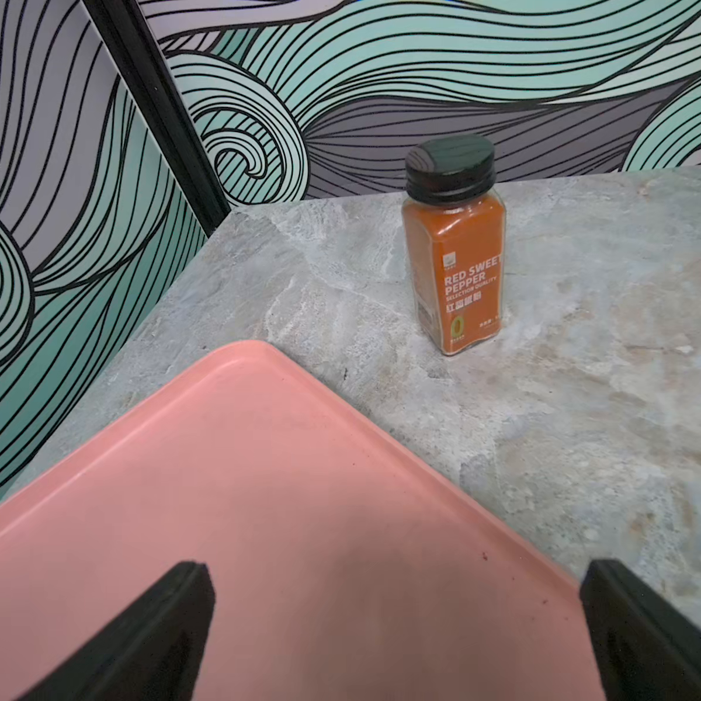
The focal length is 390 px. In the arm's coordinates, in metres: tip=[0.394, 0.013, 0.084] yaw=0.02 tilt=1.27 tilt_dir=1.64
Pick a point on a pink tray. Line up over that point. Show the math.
Pink tray: pixel (385, 594)
Spot straight below the gripper: (431, 647)
Offset right in the image ≈ -0.018 m
Offset up in the image ≈ 0.017 m
Image right, in the arm's axes = (cos(yaw), sin(yaw)) = (cos(0.02), sin(0.02)) = (1.000, 0.020)
Image up, in the arm's axes = (-sin(yaw), cos(yaw)) = (-0.020, 1.000)
Move = offset right * image right + offset up * image up = -0.018 * (1.000, 0.020) + 0.017 * (-0.020, 1.000) = (-0.018, 0.017) m
Target = tip + move = (0.394, 0.013) + (-0.018, 0.017) = (0.376, 0.030) m
Length of the move = sqrt((-0.018)^2 + 0.017^2) = 0.025 m
Lined up before moving (within 0.02 m)? 0.025 >= 0.02, so no
